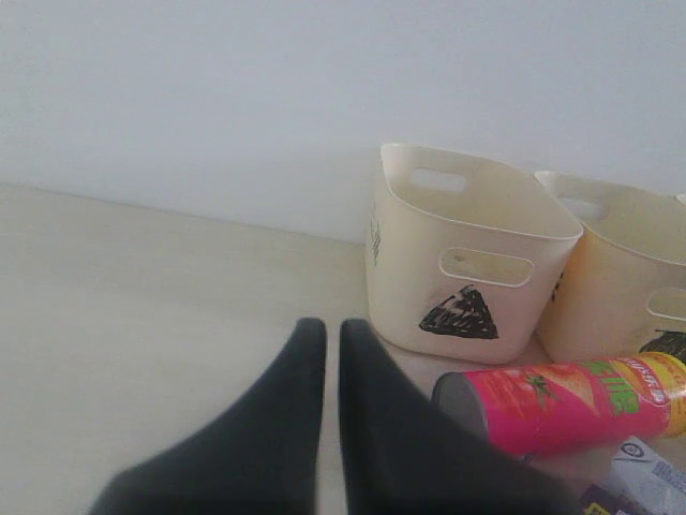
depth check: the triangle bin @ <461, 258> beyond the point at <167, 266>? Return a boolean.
false
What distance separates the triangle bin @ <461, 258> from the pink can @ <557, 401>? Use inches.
5.4
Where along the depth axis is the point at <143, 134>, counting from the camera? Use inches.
24.9
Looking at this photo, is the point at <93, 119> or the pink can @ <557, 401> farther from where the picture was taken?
point at <93, 119>
